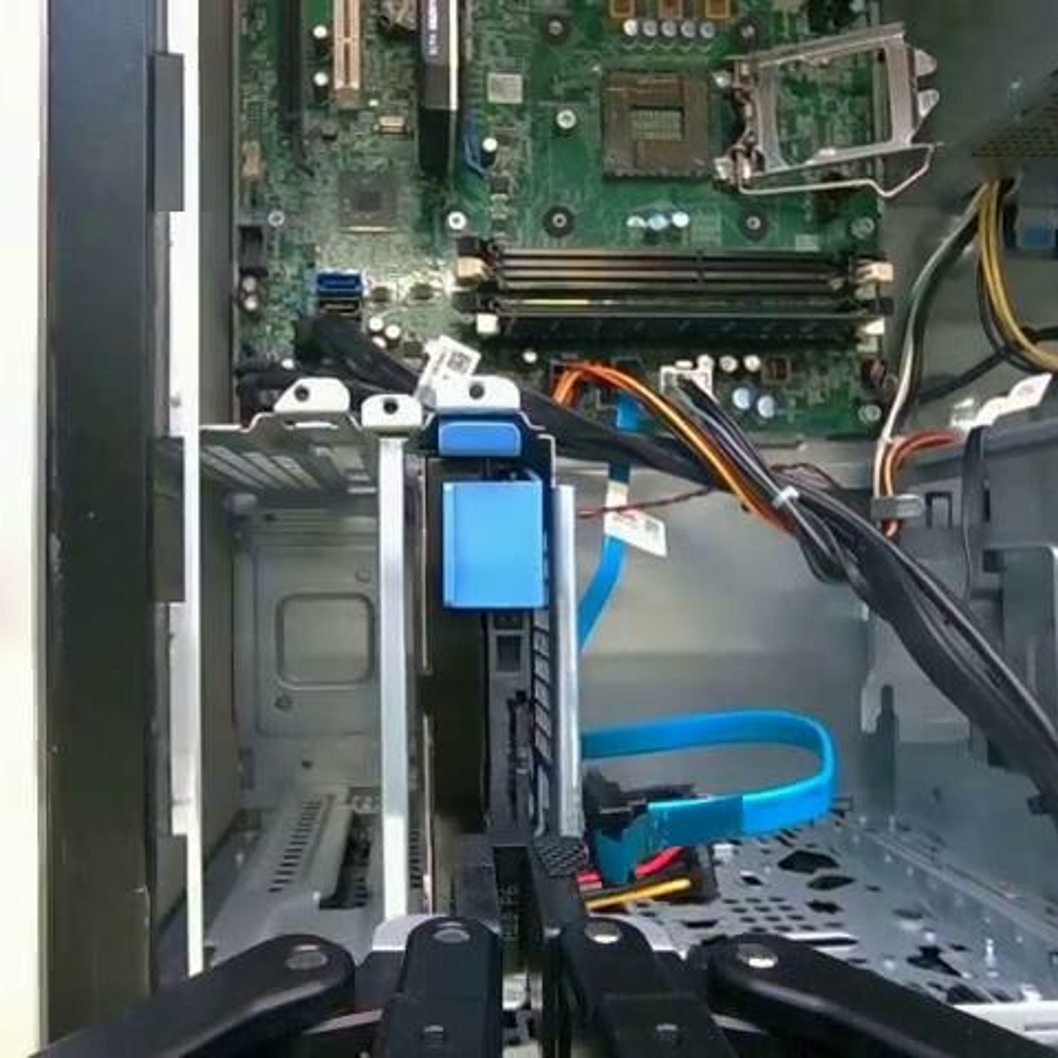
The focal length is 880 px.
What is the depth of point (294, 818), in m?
0.289
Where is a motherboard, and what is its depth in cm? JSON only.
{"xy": [497, 175], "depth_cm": 32.6}
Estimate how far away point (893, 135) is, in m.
0.313
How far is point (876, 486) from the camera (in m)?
0.319
